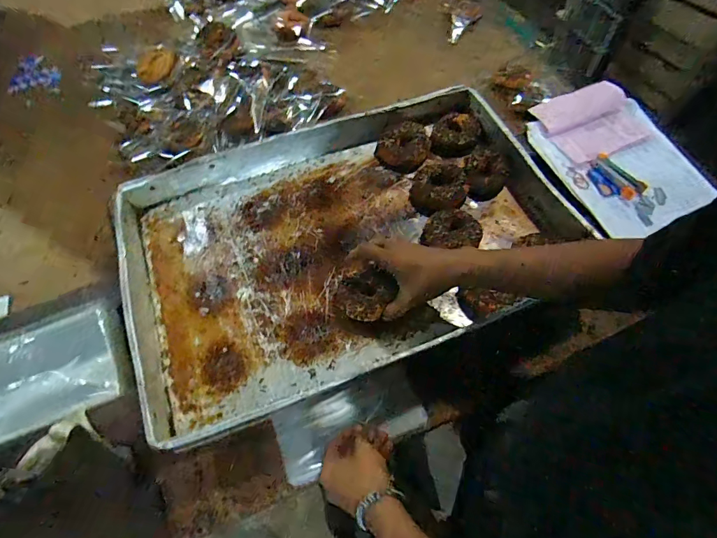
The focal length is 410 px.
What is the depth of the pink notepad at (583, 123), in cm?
74.1
